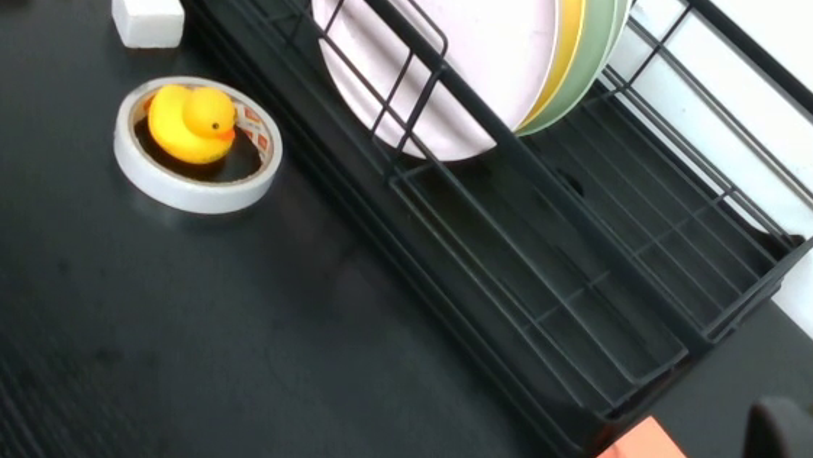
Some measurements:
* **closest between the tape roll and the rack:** The tape roll.
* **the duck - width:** 4.7 centimetres.
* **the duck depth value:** 49.9 centimetres.
